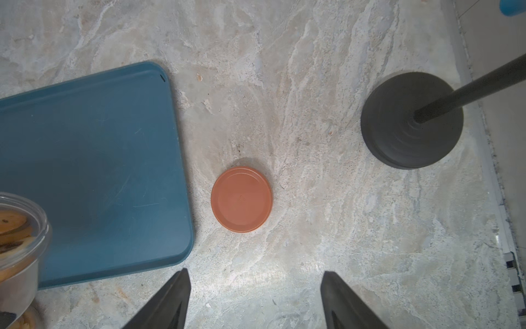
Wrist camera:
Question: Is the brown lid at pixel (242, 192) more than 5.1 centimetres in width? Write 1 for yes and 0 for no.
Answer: 1

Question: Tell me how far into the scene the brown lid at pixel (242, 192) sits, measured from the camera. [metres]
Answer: 0.245 metres

